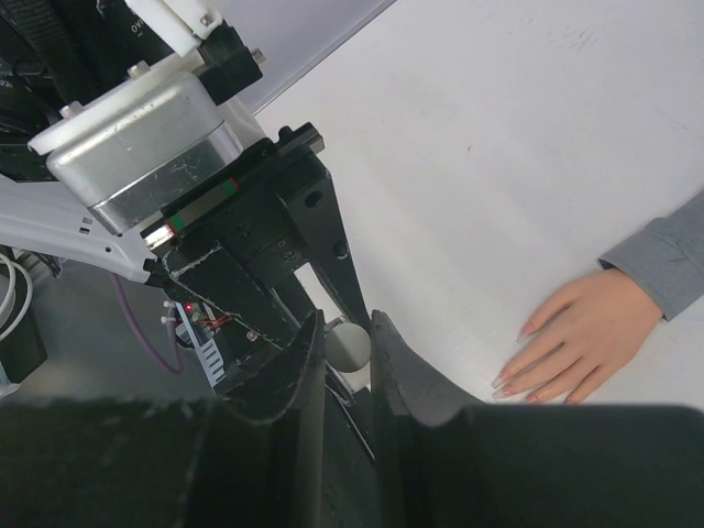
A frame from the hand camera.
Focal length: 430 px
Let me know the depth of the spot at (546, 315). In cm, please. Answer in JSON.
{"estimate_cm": 42}
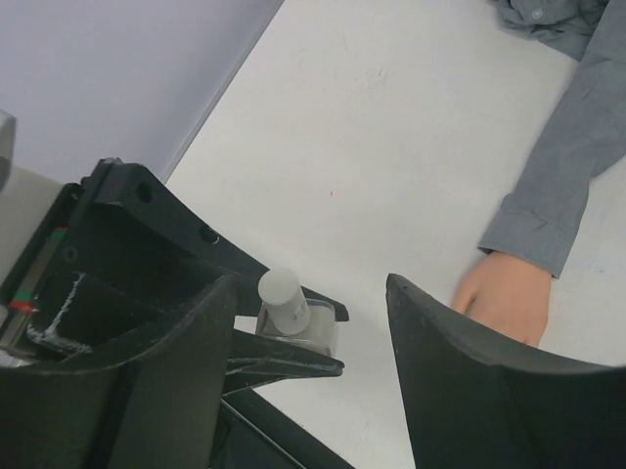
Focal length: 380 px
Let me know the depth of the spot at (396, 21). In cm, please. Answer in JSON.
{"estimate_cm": 59}
